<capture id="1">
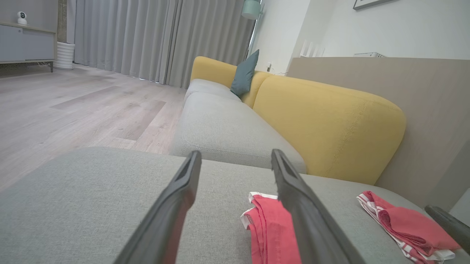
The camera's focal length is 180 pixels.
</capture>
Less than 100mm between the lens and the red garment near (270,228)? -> No.
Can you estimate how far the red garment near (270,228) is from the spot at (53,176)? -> 371mm.
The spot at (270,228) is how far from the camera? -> 232mm.
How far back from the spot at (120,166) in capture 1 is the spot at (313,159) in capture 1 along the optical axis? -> 428mm.
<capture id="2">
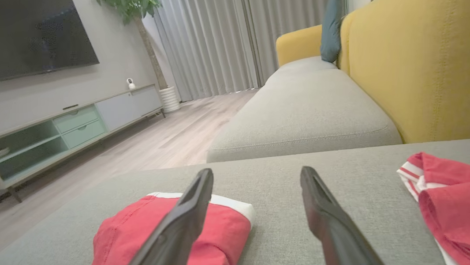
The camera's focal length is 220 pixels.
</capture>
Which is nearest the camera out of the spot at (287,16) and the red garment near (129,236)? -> The red garment near (129,236).
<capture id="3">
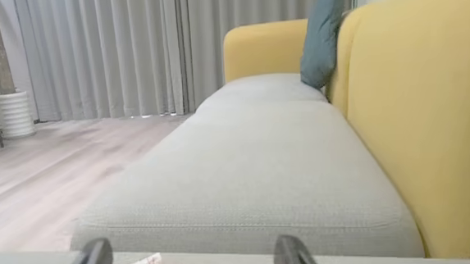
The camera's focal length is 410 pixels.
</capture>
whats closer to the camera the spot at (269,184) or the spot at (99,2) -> The spot at (269,184).
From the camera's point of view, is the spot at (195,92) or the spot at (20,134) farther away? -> The spot at (195,92).
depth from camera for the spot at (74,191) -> 1831mm.
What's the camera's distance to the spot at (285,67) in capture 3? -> 2816mm.
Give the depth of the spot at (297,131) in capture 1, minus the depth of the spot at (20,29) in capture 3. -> -2991mm.
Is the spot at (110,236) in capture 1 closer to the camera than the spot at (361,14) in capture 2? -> Yes.
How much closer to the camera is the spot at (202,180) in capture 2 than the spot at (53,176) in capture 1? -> 202mm.
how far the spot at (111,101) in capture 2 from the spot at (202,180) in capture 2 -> 2779mm.
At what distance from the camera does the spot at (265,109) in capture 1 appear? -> 1427mm.
